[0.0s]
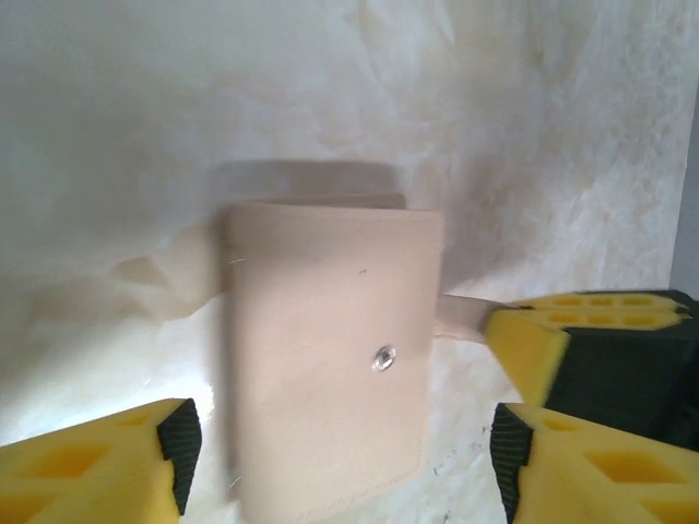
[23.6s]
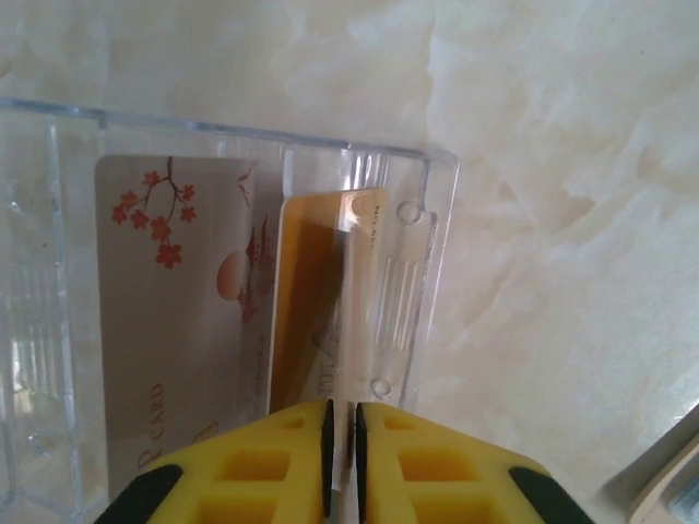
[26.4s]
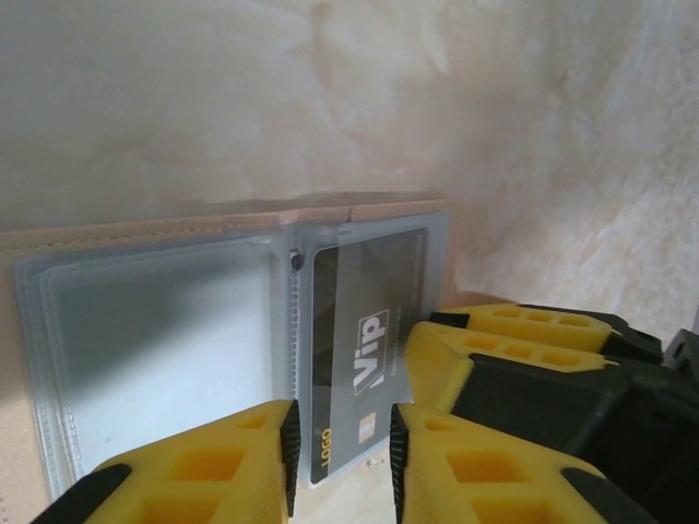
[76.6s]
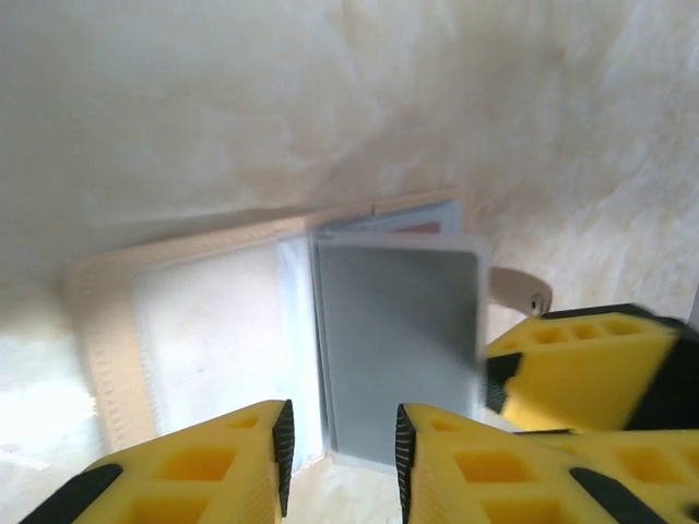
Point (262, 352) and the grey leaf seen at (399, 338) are 5 cm apart.
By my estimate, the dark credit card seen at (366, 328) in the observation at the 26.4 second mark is 15 cm from the camera.
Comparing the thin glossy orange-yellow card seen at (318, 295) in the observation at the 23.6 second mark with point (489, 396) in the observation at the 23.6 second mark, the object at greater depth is point (489, 396) in the observation at the 23.6 second mark.
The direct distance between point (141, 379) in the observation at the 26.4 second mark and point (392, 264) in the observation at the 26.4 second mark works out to 9 cm.
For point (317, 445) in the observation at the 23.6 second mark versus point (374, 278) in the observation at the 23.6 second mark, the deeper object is point (374, 278) in the observation at the 23.6 second mark.
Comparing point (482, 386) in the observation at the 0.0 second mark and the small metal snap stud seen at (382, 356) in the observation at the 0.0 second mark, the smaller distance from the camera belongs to the small metal snap stud seen at (382, 356) in the observation at the 0.0 second mark.
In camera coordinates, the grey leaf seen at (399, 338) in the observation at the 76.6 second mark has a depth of 15 cm.
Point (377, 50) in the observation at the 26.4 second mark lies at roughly 13 cm from the camera.
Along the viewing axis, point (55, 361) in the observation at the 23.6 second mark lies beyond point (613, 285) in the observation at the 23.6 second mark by 8 cm.
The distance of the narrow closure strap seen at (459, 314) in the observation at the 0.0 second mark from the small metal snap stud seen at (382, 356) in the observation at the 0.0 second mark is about 5 cm.
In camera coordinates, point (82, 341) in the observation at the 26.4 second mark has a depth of 10 cm.
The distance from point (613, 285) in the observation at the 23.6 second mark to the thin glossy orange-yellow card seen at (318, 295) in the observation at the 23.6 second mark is 8 cm.
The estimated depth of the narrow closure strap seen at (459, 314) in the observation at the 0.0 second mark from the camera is 19 cm.
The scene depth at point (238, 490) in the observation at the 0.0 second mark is 15 cm.
